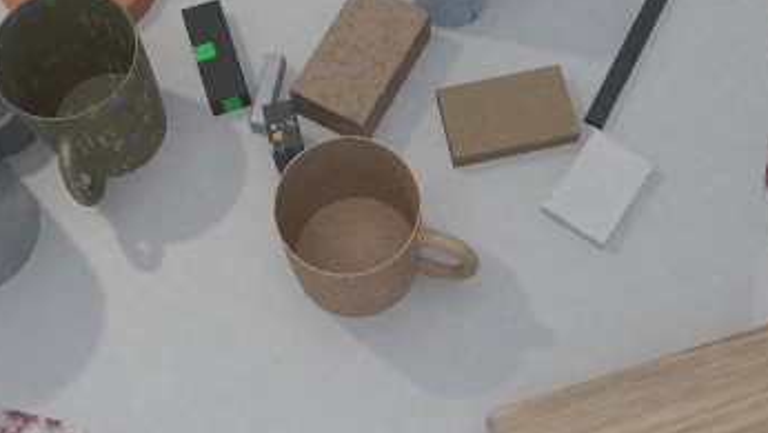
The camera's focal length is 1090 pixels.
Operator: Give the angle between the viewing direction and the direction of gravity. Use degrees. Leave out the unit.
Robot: 19
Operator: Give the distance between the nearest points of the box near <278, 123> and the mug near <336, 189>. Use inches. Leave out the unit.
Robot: 0.8
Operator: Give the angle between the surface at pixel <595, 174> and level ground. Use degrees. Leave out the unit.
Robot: 0
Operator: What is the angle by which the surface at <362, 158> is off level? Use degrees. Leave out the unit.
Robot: 90
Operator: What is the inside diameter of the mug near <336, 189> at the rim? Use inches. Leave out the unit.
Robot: 3.1
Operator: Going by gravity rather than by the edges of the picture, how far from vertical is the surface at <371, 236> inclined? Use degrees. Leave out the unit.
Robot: 90
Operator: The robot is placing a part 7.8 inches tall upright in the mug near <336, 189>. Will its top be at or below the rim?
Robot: no
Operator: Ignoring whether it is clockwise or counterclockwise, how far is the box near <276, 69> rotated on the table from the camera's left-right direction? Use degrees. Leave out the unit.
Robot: 79
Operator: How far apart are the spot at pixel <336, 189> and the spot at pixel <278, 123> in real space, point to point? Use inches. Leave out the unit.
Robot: 2.2
